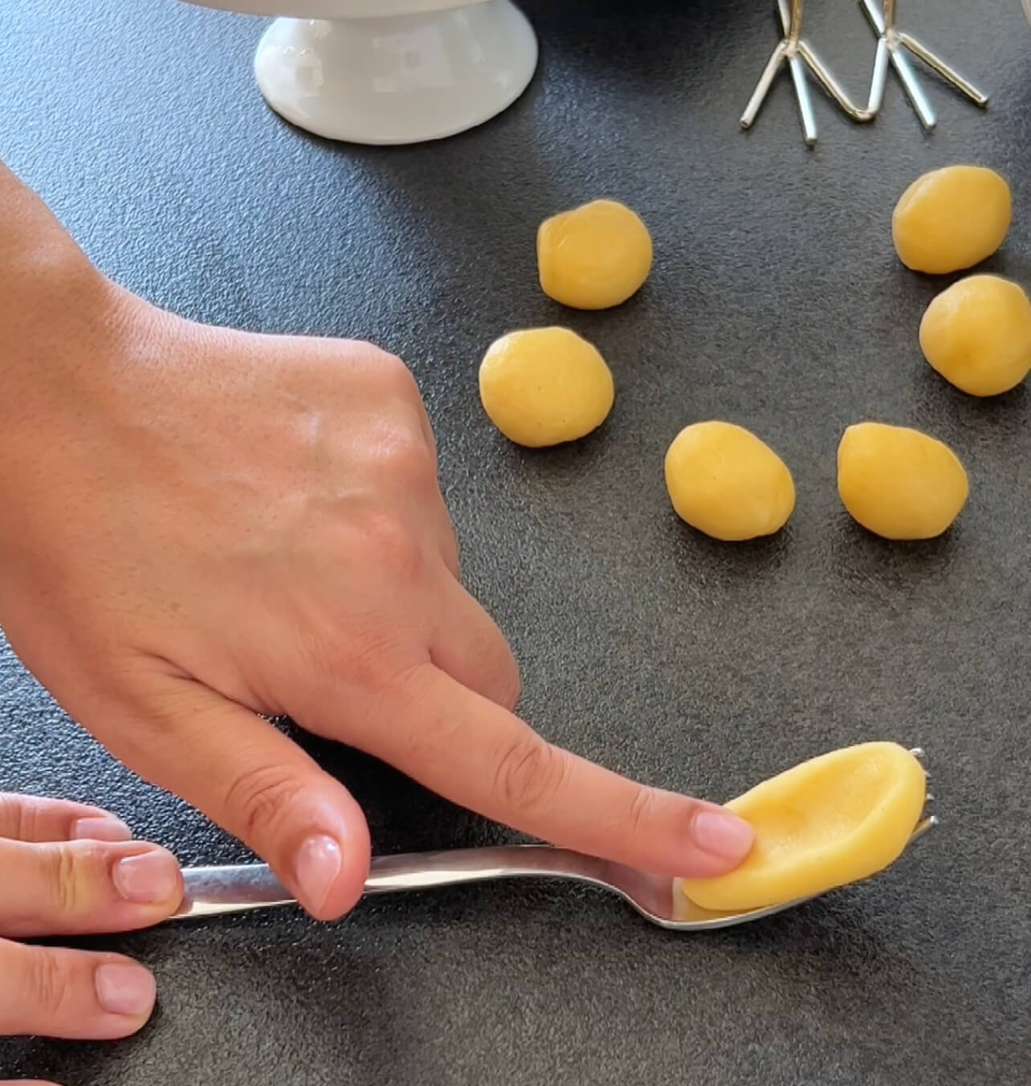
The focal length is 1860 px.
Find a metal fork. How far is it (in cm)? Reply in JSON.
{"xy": [478, 870], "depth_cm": 35.2}
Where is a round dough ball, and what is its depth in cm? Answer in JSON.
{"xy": [728, 482], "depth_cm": 40.1}
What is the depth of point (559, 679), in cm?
38.7
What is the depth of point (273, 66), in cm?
54.3
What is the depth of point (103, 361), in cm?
34.5
